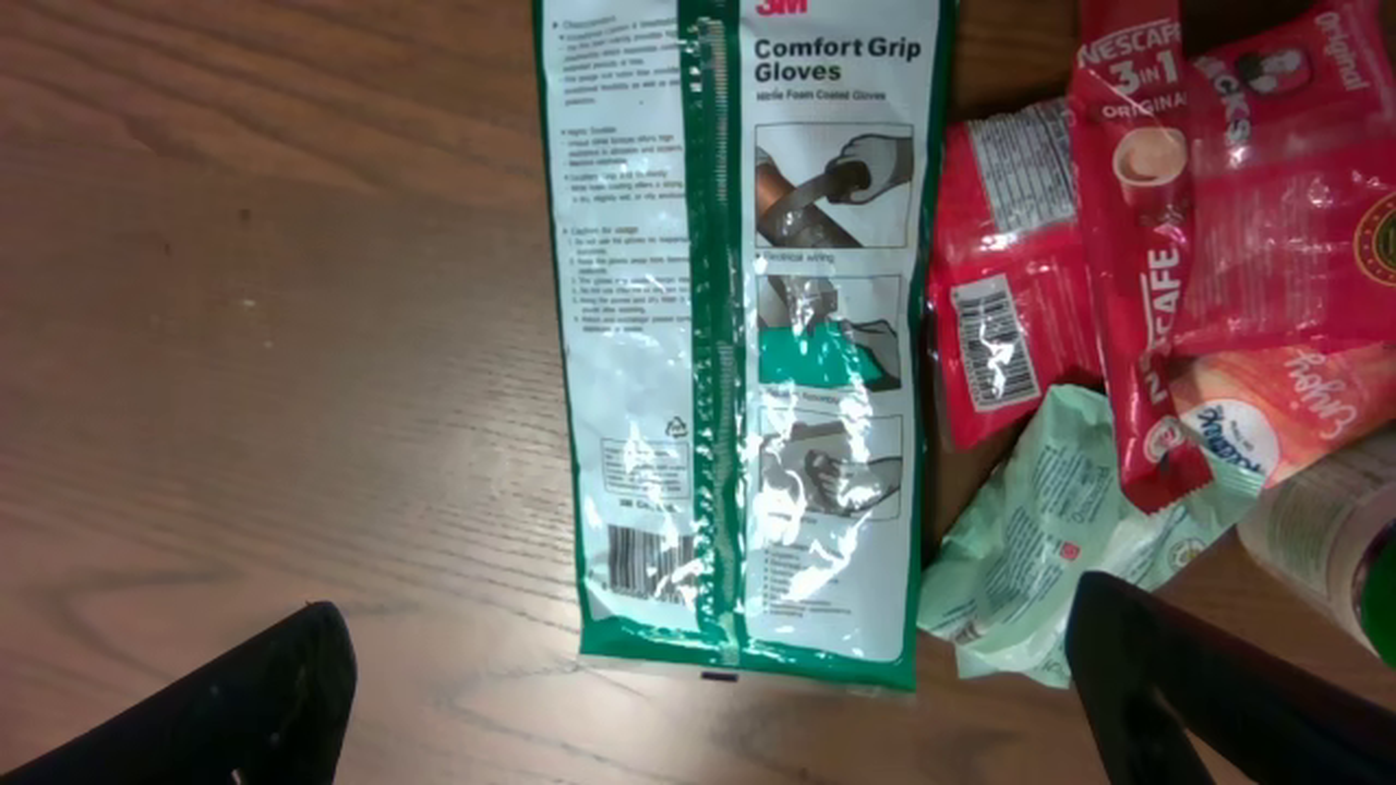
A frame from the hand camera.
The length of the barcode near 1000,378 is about 4.3cm.
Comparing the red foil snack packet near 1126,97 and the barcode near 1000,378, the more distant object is the barcode.
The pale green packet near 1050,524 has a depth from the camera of 23.1cm.
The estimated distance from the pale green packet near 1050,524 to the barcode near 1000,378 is 5.1cm.
